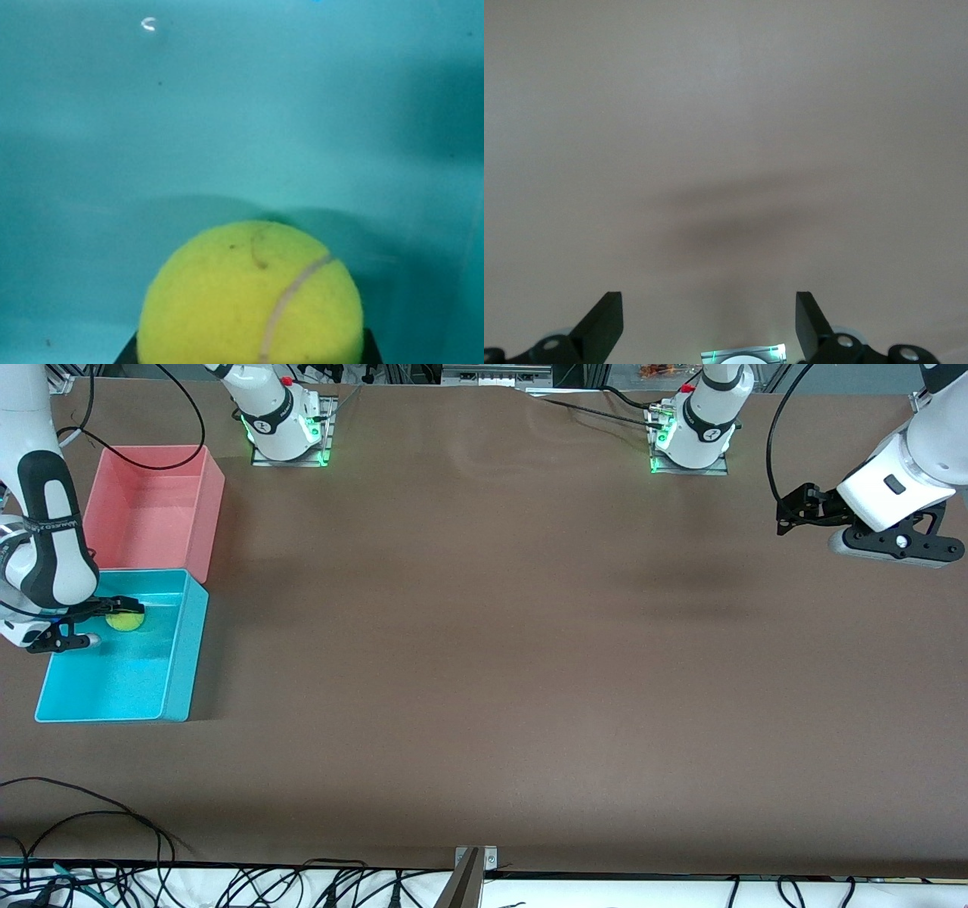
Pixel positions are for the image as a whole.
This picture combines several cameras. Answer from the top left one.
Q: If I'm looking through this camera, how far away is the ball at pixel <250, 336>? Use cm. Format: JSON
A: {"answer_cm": 11.9}
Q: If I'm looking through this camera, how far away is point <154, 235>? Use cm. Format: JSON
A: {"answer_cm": 17.6}
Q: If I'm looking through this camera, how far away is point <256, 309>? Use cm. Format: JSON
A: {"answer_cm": 12.1}
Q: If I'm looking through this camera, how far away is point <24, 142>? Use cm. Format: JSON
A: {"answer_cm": 17.0}
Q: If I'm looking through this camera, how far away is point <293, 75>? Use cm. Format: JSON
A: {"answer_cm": 14.4}
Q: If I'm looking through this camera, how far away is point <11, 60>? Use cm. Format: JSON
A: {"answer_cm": 15.9}
